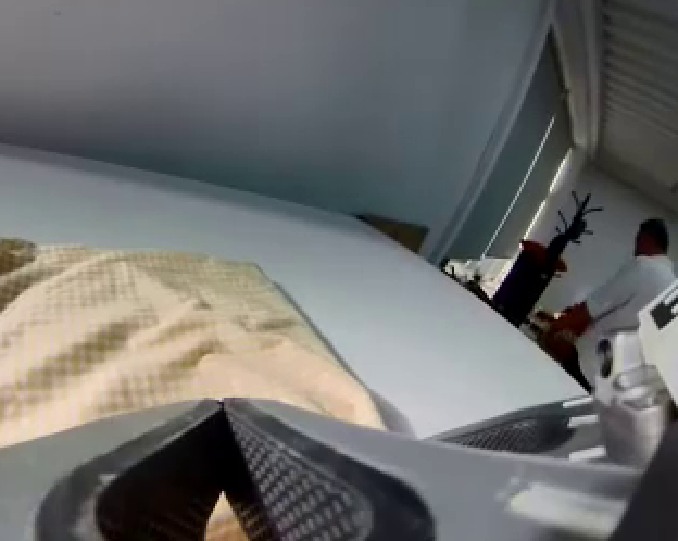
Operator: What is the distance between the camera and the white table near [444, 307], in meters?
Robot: Maybe 0.511 meters.
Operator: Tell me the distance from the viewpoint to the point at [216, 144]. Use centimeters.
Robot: The camera is 58.3 centimeters from the point at [216, 144].
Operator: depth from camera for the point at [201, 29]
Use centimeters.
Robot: 44.1 centimeters from the camera.
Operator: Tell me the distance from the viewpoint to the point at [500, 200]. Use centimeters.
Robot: About 278.1 centimeters from the camera.
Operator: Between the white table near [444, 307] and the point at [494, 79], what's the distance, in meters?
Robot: My estimate is 1.269 meters.
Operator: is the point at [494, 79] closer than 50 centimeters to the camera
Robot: No
